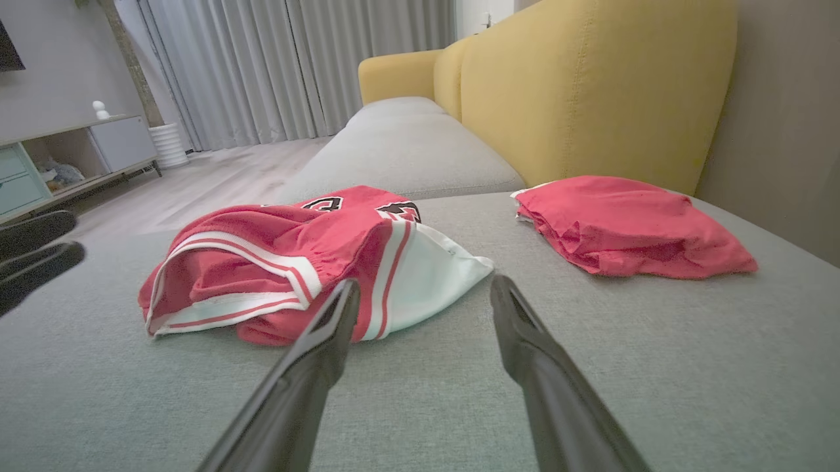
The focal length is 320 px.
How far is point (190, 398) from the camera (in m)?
0.213
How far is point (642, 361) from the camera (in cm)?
20.7
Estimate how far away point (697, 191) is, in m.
0.646
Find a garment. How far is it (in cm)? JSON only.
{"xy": [254, 266], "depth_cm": 24.8}
